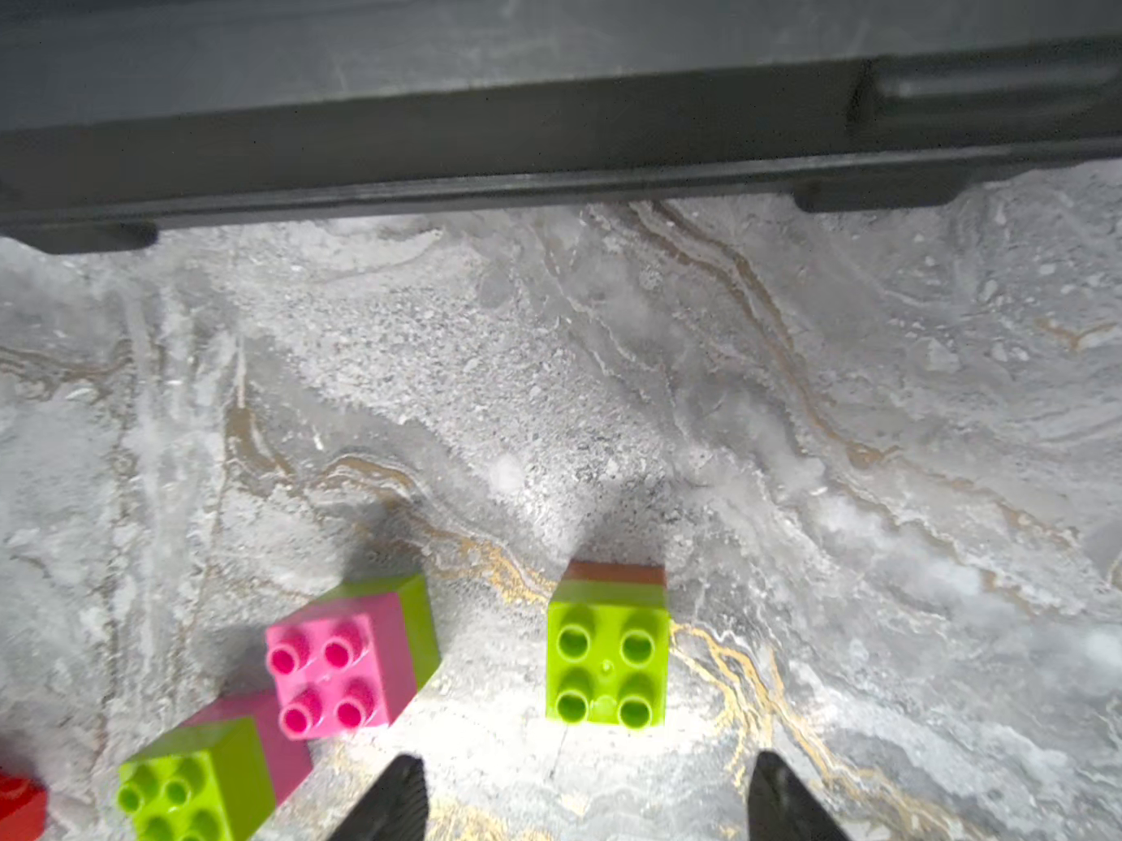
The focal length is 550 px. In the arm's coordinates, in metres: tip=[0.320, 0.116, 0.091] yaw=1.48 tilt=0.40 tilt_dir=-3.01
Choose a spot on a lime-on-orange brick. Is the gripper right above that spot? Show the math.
Lime-on-orange brick: at (608, 662)
Spot straight below the gripper: (609, 671)
Offset right in the picture ≈ 0.000 m
Offset up in the picture ≈ 0.003 m
Picture right, in the arm's axes = (cos(yaw), sin(yaw)) = (cos(1.48), sin(1.48)) = (0.091, 0.996)
Picture up, in the arm's axes = (-sin(yaw), cos(yaw)) = (-0.996, 0.091)
Move = offset right × picture right + offset up × picture up = 0.000 × (0.091, 0.996) + 0.003 × (-0.996, 0.091) = (-0.003, 0.000) m
Goal = tip + move = (0.320, 0.116) + (-0.003, 0.000) = (0.317, 0.116) m
Length of the move = √((-0.003)² + 0.000²) = 0.003 m
Lined up (within 0.02 m)? 0.003 < 0.02, so yes
